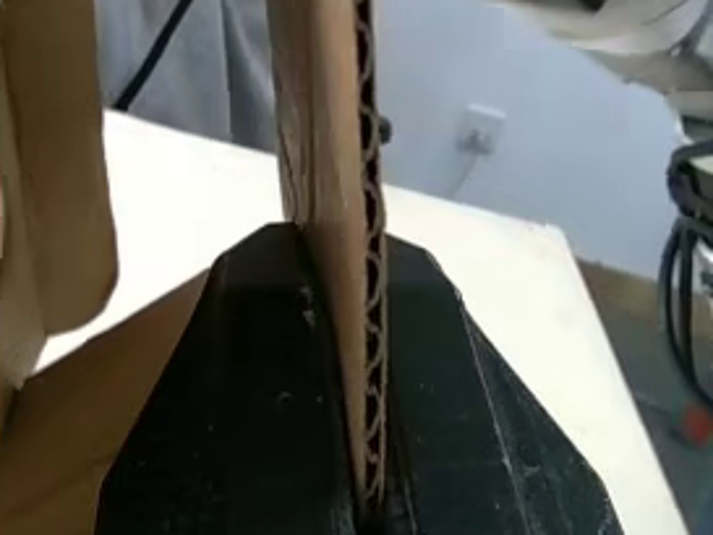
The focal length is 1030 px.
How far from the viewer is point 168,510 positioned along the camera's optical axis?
0.061 meters

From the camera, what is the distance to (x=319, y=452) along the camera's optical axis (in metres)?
0.065

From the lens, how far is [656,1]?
260mm

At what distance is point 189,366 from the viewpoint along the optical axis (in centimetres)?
6.9

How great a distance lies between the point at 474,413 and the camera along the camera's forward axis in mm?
69

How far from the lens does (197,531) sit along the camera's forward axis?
0.197ft

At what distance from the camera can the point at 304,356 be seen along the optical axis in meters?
0.071

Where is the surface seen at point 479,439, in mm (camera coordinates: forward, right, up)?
(67, 7, -11)

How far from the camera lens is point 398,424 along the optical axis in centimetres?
6.7

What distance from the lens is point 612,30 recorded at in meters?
0.268

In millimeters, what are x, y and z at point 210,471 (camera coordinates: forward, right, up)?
(63, -9, -12)
